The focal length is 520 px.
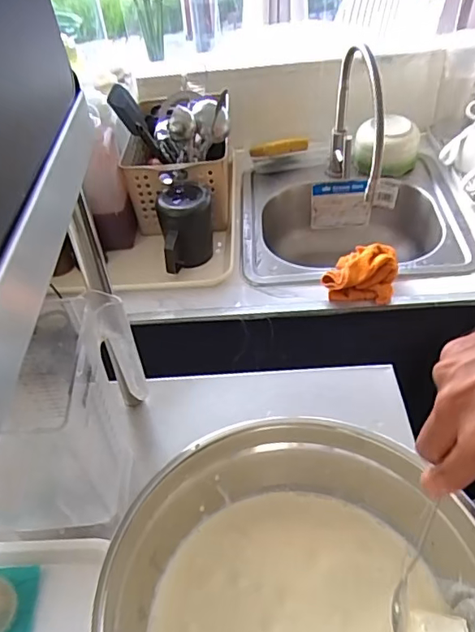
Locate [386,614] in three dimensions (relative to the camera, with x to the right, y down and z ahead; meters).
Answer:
(0.116, 0.233, 0.393)

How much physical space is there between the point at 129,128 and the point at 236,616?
0.674 metres

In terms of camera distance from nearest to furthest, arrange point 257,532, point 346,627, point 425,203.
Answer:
1. point 346,627
2. point 257,532
3. point 425,203

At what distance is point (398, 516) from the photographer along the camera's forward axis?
0.431 meters

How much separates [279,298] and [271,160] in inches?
13.92

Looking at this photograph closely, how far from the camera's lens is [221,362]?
0.805 m

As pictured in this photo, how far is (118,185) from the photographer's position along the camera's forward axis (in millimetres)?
819

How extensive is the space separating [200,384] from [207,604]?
0.288m

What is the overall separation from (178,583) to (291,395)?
26.7cm

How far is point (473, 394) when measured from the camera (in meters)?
0.277

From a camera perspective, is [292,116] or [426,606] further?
[292,116]

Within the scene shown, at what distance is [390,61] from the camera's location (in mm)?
969

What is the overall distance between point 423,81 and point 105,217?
0.655m

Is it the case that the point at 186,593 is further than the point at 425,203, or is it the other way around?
the point at 425,203

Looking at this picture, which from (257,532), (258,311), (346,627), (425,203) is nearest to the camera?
(346,627)

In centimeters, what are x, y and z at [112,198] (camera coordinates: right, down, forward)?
(-19.6, -18.3, 82.1)

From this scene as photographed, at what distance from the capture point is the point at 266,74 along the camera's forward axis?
98.7cm

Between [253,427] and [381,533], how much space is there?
146mm

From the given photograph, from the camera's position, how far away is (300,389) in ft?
2.052

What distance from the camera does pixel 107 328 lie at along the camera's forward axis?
472 mm

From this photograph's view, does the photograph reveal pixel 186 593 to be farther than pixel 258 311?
No

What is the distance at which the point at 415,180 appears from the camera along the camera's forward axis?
987 mm

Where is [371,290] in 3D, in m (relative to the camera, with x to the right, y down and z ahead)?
(0.192, -0.035, 0.756)
